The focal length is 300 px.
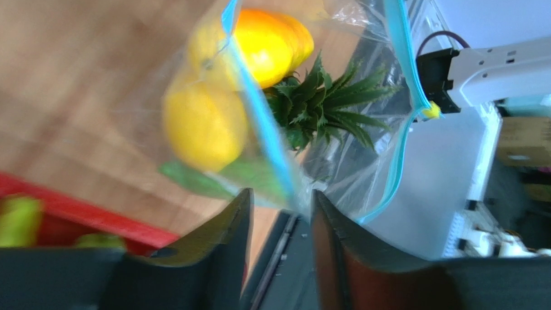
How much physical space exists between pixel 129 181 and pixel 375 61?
17.42 inches

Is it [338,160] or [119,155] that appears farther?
[338,160]

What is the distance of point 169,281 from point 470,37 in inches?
32.94

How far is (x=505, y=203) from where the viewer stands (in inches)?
118.24

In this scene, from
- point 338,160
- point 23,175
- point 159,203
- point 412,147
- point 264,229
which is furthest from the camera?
point 412,147

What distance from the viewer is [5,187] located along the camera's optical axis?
0.620ft

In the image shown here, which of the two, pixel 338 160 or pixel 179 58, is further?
pixel 338 160

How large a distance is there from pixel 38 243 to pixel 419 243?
25.42 inches

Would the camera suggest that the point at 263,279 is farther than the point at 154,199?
Yes

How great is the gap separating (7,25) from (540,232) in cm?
374.4

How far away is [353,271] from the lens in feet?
0.21

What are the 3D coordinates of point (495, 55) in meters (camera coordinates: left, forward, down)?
(-0.263, 0.344, -0.119)

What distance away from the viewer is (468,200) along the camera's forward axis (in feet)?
2.48

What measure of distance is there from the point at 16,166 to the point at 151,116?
0.386 ft

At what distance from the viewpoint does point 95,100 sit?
28.3cm

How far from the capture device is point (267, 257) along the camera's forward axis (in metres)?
0.41

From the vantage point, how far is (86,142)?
0.28 meters

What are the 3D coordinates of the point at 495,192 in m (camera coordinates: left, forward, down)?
(-2.199, 2.852, 0.375)

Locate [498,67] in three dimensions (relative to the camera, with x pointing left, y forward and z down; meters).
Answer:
(-0.261, 0.336, -0.102)

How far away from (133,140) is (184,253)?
26.3 cm

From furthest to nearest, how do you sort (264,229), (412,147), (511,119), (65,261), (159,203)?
(511,119) → (412,147) → (264,229) → (159,203) → (65,261)

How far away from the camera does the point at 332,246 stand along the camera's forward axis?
3.47 inches

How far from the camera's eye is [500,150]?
285.4 centimetres
